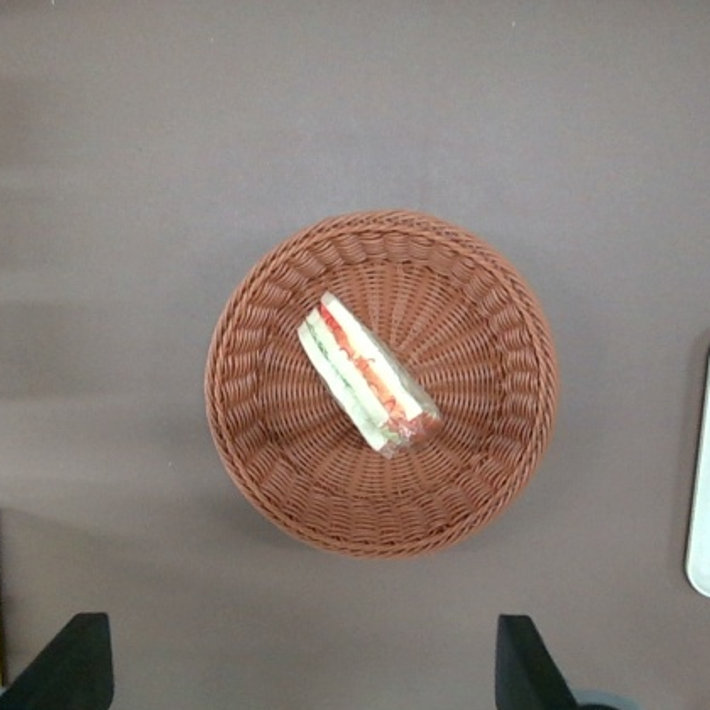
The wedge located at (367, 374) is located 34.7 centimeters from the end effector's fingertips.
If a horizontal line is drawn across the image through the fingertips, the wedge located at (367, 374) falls above it.
